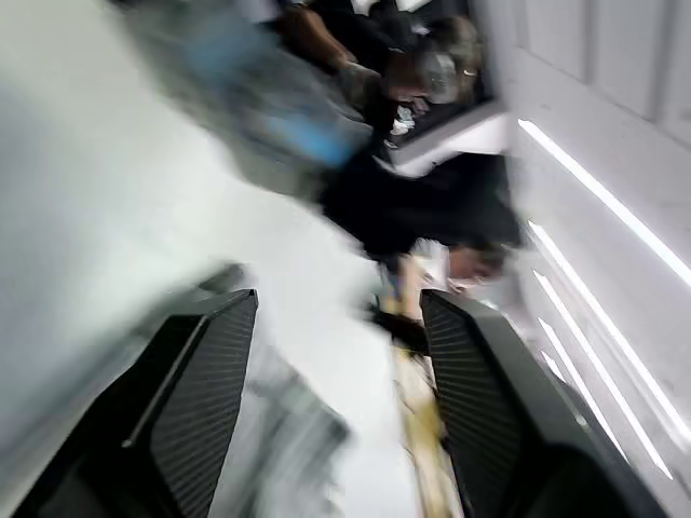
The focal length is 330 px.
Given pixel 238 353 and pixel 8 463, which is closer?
pixel 238 353

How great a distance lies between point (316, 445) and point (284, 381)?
0.070m

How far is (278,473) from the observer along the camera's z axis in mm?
252

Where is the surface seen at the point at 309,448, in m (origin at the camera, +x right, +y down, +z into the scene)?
(-0.031, 0.155, 0.299)

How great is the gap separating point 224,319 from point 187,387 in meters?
0.021

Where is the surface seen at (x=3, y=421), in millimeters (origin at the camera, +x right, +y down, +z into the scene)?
(-137, 58, 129)

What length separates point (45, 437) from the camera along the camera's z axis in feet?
0.457

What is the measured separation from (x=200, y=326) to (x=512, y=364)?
0.205ft

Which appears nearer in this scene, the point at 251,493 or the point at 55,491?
the point at 55,491

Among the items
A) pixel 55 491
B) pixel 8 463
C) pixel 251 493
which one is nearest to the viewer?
pixel 55 491

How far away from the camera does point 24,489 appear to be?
0.125 meters

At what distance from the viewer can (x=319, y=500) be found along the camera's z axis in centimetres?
28.3

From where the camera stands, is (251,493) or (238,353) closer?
(238,353)

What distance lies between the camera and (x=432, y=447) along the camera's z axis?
0.658 m

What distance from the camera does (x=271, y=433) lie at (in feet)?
0.864

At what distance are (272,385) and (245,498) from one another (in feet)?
0.285

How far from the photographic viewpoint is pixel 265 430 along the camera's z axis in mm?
259

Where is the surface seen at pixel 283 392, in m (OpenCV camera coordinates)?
(-0.054, 0.103, 0.297)

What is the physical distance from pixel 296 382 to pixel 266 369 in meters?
0.045

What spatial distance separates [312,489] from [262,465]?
2.60 inches

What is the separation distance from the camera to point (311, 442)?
1.000 ft

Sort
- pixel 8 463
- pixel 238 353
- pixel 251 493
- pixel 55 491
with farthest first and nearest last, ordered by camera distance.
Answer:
pixel 251 493 → pixel 8 463 → pixel 238 353 → pixel 55 491

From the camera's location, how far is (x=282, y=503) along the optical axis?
242 mm
